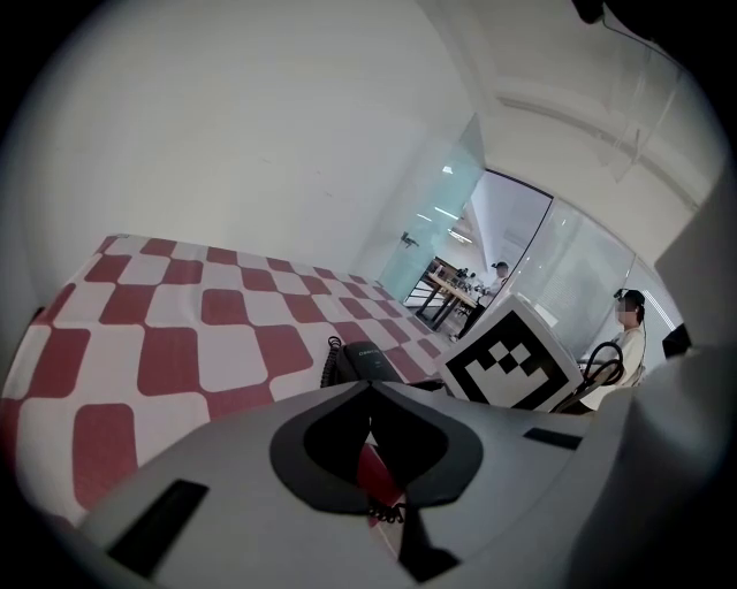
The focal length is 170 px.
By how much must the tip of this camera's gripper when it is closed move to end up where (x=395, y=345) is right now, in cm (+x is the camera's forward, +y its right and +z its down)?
(25.1, 5.1, 5.4)

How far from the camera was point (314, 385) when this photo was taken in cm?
19.0

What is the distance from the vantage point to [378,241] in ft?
4.499

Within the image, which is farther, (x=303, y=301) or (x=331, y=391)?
(x=303, y=301)

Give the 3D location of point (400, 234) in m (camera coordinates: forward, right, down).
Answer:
(1.446, 0.280, -0.536)

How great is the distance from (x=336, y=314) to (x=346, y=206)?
3.001 ft

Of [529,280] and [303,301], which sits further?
[529,280]

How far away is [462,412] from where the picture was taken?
0.196 ft

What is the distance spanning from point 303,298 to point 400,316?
29.1 centimetres

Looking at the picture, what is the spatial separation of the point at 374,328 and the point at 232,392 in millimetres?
292

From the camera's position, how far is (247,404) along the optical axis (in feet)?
0.429

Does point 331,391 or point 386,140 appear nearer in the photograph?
point 331,391

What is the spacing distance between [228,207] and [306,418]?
0.957 m

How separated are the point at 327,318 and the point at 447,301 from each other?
317.7 cm

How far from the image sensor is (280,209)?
798 mm

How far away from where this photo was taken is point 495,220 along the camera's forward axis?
8.629 feet

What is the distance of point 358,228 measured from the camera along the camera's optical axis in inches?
47.07

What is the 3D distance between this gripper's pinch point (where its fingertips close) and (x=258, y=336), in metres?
0.181

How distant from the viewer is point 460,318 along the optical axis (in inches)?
138.00

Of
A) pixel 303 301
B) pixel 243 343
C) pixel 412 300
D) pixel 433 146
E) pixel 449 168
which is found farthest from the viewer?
pixel 412 300

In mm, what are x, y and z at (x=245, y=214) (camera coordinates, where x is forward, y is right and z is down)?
(699, -592, -396)

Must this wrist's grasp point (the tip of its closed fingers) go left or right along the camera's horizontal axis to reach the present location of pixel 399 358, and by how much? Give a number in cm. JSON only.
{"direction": "right", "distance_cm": 5.3}

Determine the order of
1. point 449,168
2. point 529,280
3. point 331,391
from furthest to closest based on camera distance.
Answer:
1. point 529,280
2. point 449,168
3. point 331,391

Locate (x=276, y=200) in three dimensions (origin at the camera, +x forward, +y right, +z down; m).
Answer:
(0.759, -0.460, -0.483)

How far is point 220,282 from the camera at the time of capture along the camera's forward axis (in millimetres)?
242

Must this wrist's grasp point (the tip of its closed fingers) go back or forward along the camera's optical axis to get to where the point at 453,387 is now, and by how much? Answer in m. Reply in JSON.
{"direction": "back", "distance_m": 0.020}

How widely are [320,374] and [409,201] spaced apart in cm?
145.5
